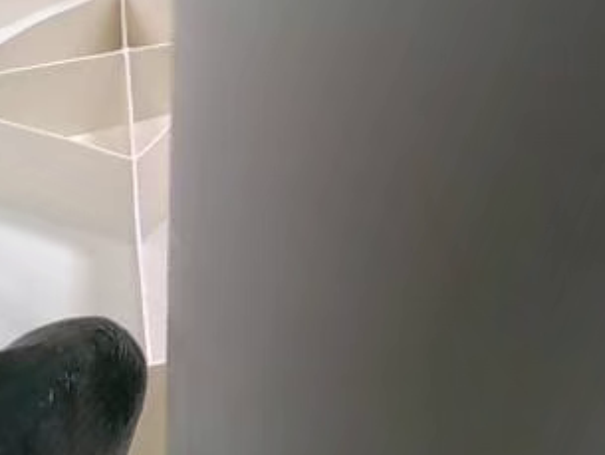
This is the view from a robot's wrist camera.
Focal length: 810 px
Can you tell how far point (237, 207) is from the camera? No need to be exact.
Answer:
6 cm.
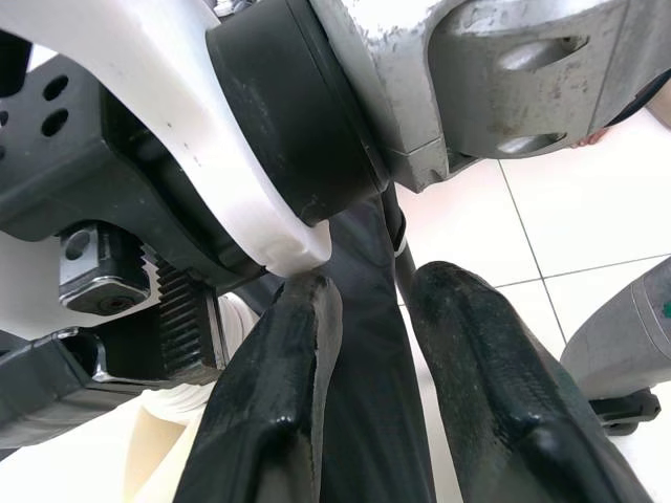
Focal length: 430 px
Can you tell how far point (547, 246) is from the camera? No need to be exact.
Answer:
91 cm.
